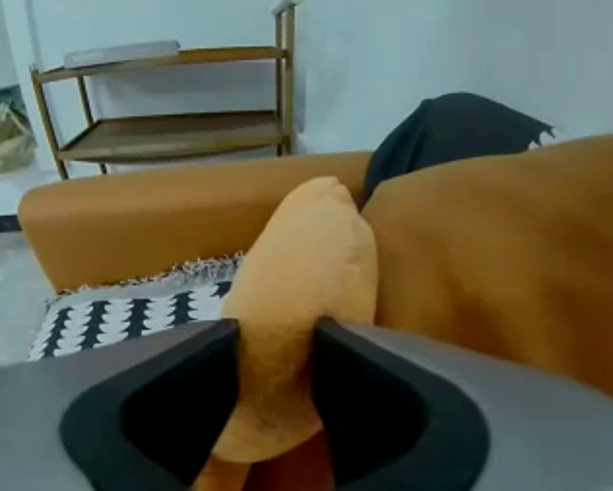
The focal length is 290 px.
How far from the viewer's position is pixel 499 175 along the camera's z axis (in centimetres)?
19.7

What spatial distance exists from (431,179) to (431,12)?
33.5cm

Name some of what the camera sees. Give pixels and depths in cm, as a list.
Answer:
- wooden shelf rack (169,136): 74.0 cm
- long orange cushion (161,212): 36.3 cm

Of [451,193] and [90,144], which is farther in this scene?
[90,144]

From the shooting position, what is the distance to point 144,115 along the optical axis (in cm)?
82.9

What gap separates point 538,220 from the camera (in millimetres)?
159

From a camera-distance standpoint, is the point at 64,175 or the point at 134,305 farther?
the point at 64,175

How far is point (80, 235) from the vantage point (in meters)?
0.349

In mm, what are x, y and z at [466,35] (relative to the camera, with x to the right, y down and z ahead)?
(235, -275, 320)

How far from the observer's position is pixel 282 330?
0.114 m

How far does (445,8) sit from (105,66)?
67.9cm

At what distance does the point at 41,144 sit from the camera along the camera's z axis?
77.1 cm

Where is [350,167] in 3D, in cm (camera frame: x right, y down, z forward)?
(6.6, -11.3, 42.3)

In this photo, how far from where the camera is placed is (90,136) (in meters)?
0.692

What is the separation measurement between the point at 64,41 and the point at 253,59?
68.0 centimetres

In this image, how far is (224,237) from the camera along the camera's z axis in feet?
1.336

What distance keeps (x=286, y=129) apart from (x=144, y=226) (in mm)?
479

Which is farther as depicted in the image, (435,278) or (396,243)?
(396,243)
